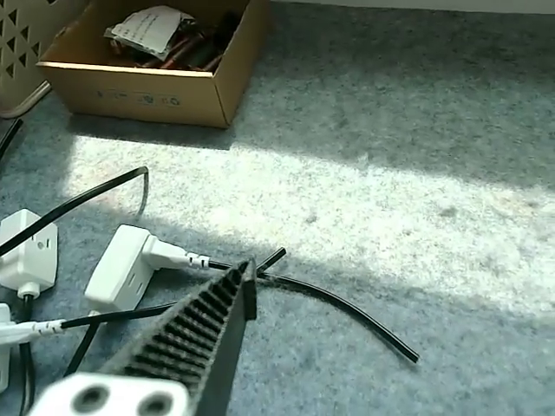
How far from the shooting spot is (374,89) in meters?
0.315

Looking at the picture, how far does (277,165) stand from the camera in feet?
0.927

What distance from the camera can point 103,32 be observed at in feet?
1.177

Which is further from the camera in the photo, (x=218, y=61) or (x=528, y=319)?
(x=218, y=61)

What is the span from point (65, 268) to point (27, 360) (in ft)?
0.194

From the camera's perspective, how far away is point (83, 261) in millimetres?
258

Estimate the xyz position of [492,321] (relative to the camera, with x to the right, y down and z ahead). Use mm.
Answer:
(113, 59, 206)

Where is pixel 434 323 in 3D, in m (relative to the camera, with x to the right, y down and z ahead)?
(0.083, 0.061, 0.209)

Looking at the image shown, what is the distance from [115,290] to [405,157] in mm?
203

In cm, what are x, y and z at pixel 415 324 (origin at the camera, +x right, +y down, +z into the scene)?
(7.4, 6.2, 20.9)

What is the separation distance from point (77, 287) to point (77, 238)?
0.122ft

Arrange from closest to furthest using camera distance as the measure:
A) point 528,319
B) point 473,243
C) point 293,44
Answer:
point 528,319 → point 473,243 → point 293,44

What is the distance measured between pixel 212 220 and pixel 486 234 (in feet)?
0.560

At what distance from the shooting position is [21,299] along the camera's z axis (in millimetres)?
238

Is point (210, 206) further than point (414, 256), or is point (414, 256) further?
point (210, 206)

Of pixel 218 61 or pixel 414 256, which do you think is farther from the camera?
pixel 218 61

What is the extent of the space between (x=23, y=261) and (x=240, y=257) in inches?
4.98

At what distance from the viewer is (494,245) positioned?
0.229 metres

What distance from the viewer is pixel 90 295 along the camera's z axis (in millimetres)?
213

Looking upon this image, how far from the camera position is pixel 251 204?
0.266 meters

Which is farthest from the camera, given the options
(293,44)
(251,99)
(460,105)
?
(293,44)

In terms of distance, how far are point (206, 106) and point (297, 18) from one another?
0.158m

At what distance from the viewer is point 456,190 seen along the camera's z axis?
0.831ft
